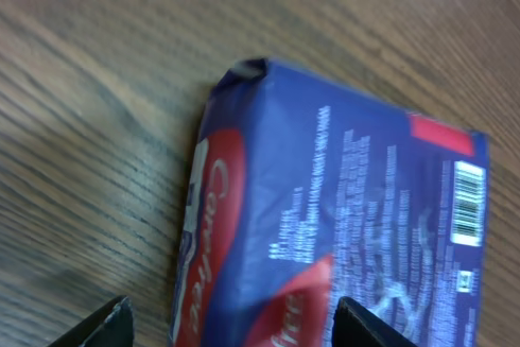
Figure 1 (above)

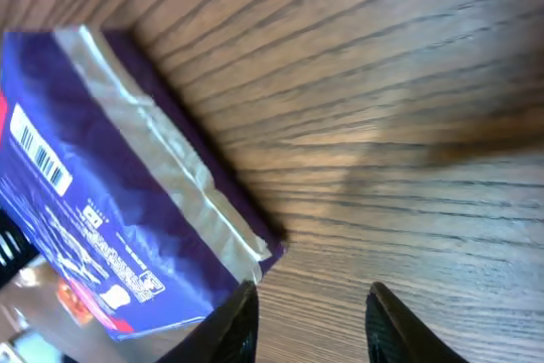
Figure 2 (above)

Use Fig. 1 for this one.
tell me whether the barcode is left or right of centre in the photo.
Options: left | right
right
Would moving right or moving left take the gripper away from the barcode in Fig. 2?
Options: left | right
right
